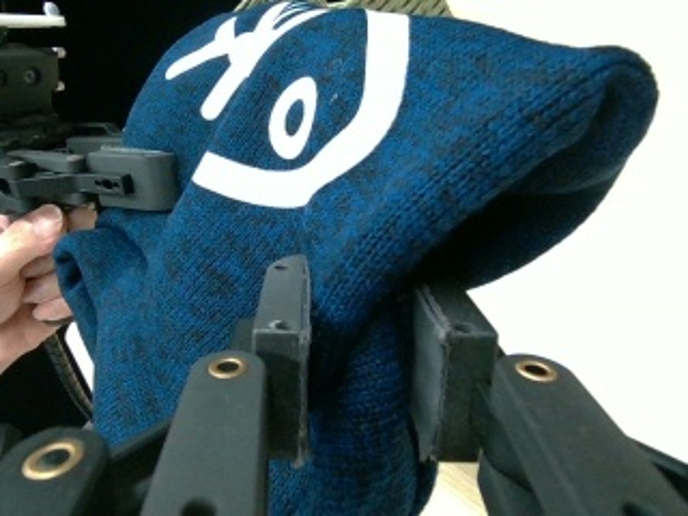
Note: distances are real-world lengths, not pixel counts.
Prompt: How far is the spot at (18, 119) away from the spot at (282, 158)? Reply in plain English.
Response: The estimated distance from the spot at (282, 158) to the spot at (18, 119) is 19.9cm.

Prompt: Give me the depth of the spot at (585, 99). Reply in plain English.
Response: The spot at (585, 99) lies at roughly 7.0cm from the camera.

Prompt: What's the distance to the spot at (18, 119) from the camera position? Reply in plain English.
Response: The range from the camera to the spot at (18, 119) is 22.9cm.

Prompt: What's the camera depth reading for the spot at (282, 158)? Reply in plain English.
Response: The spot at (282, 158) appears at a camera distance of 11.4cm.

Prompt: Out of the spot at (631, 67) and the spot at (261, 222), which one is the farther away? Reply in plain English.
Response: When the spot at (631, 67) and the spot at (261, 222) are compared by camera distance, the farther is the spot at (261, 222).

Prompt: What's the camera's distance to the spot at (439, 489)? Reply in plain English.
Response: Along the camera's viewing axis, the spot at (439, 489) is 24.2cm out.

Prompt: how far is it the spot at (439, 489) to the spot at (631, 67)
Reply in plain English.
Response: Straight-line distance, the spot at (439, 489) to the spot at (631, 67): 22.5cm.

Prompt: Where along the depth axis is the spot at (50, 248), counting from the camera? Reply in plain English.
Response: The picture puts the spot at (50, 248) at a depth of 20.9cm.

